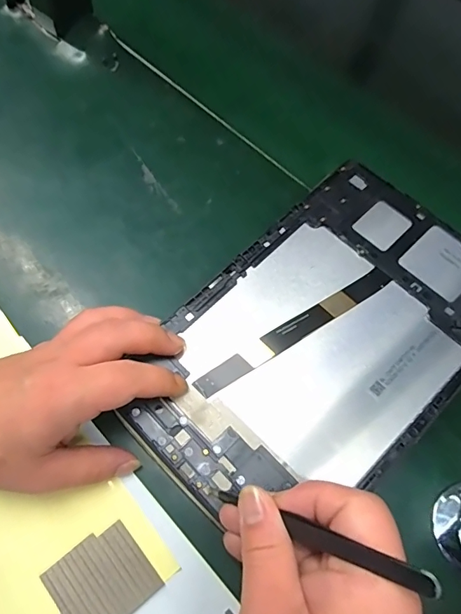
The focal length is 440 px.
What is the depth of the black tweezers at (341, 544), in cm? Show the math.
Edges: (217, 495), (440, 594)
True span across the view ~ 10.8 cm
Span in pixels = sqrt((440 - 217)**2 + (594 - 495)**2) = 244 px
Depth = focal length * true span / span in pixels = 440 * 10.8 / 244 = 19.5 cm
